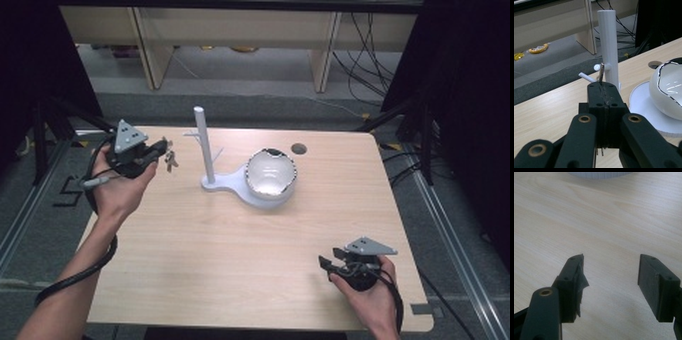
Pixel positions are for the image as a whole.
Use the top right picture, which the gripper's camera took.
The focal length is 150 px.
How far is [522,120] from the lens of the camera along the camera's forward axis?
0.39 metres

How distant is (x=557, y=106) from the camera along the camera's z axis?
1.374 ft

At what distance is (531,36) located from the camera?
4.432ft

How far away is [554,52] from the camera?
1973 mm

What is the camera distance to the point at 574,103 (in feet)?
1.39

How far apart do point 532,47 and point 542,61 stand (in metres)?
0.40

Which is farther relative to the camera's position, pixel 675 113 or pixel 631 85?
pixel 631 85

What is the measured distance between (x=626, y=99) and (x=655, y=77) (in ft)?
0.38

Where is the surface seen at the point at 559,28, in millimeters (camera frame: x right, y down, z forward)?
(-377, -538, 1445)

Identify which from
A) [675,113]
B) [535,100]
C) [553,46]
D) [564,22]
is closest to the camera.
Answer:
[675,113]

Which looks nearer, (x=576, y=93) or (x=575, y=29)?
(x=576, y=93)

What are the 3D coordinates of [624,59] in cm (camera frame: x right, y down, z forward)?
(28.3, -27.1, 167.8)

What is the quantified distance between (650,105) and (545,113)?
0.27 metres

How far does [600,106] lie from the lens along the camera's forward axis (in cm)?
8.3

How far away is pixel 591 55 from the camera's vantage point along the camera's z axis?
1809 mm

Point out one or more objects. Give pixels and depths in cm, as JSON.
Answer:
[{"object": "tall post", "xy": [608, 45], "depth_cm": 18.4}]

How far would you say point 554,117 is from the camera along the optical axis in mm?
390
